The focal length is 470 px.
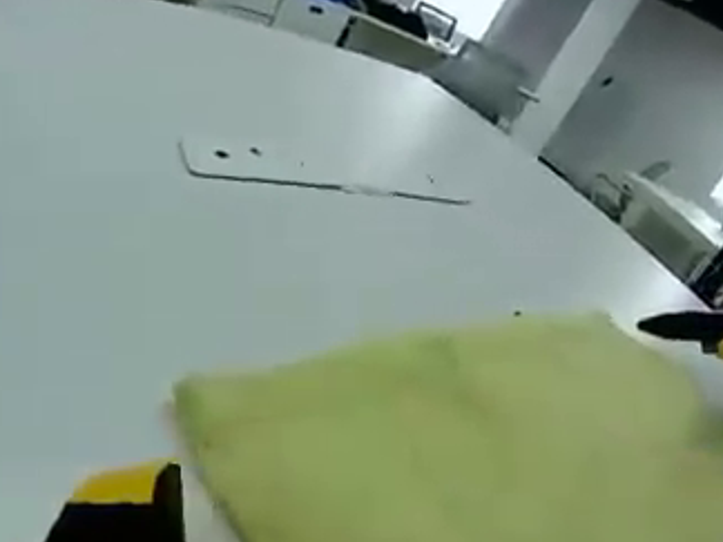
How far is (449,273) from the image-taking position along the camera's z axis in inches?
13.32

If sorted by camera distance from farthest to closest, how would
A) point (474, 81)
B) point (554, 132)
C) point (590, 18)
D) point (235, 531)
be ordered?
point (554, 132)
point (590, 18)
point (474, 81)
point (235, 531)

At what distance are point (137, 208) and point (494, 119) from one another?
267.4 cm

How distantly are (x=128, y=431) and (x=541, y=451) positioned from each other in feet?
0.619

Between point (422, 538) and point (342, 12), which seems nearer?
point (422, 538)

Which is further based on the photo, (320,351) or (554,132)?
(554,132)

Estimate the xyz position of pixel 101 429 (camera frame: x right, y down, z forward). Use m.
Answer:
(-0.094, 0.054, 0.141)

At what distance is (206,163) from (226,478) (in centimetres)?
22.8

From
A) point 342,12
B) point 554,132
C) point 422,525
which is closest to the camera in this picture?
point 422,525

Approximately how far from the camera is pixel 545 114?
4.080 metres

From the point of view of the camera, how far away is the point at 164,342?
0.186 m

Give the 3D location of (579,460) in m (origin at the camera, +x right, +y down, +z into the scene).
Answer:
(0.112, 0.102, 0.216)

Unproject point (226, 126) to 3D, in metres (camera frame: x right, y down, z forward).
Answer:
(-0.119, -0.121, 0.379)

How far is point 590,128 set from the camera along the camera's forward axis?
4.478 meters

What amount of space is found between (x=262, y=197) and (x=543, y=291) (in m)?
0.244

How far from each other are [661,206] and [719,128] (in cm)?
290.1

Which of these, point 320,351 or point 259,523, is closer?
point 259,523

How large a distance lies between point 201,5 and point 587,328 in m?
2.110

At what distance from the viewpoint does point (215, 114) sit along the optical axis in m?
0.388

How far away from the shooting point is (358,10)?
2.345 metres

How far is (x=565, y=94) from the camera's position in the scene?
4031 millimetres

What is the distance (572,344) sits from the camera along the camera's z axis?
313 mm

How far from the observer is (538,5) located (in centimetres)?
372.1
